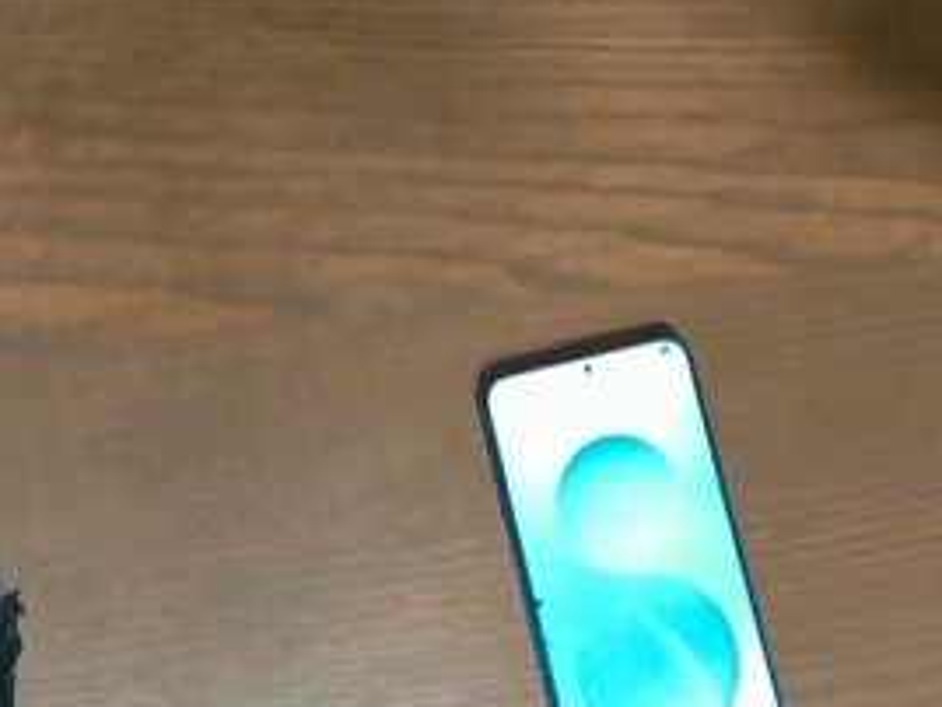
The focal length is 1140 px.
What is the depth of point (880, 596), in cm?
39.9
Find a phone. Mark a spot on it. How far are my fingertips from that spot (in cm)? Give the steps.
Where the fingertips would meet: pixel (494, 620), depth ≈ 9.5 cm
Phone: pixel (663, 694), depth ≈ 36.3 cm
Ahead = object depth - fingertip depth = 36.3 - 9.5 = 26.8 cm
Right of the fingertips ≈ 5.1 cm
Down from the fingertips ≈ 11.9 cm
Total distance = sqrt(ahead^2 + right^2 + down^2) = sqrt(26.8^2 + 5.1^2 + 11.9^2) = 29.8 cm
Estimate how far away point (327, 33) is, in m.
0.393
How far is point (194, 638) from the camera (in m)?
0.338
